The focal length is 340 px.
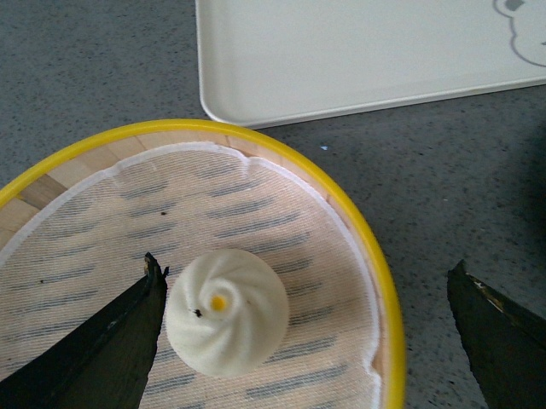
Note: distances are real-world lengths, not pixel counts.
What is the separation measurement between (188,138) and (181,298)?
8.9cm

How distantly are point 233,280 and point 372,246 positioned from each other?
6.2 cm

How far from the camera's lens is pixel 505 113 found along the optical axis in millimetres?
248

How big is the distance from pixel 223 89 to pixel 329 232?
6.24 inches

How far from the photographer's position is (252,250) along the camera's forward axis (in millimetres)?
188

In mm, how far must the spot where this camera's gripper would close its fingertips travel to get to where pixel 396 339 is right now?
56

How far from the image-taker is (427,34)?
0.29 metres

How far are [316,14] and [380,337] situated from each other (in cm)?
28.1

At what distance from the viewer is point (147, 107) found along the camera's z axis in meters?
0.27

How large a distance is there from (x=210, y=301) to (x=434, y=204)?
16.0 centimetres

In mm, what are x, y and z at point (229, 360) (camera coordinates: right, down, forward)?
(-18, 63, 141)

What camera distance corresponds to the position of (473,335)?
8.8 centimetres

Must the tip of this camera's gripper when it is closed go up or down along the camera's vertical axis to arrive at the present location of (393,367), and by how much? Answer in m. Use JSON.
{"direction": "down", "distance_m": 0.038}

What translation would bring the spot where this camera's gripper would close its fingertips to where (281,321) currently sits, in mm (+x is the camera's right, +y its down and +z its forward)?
(-5, 29, 51)

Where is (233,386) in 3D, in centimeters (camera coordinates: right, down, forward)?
(-1.9, 8.4, 16.0)

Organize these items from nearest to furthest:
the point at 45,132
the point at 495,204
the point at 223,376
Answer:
the point at 223,376
the point at 495,204
the point at 45,132

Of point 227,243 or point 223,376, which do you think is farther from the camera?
point 227,243

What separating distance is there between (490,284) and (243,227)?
0.489ft

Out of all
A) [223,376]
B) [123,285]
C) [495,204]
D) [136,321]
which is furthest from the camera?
[495,204]

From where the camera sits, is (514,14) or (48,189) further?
(514,14)

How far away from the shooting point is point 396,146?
24.2 centimetres

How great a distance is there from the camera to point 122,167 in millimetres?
199

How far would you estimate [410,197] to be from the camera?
0.23m

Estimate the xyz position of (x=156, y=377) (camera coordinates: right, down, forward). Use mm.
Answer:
(-56, 82, 164)

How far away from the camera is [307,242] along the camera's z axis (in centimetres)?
18.5

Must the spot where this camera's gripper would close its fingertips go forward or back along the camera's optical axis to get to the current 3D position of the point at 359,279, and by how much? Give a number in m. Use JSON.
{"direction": "forward", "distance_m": 0.056}
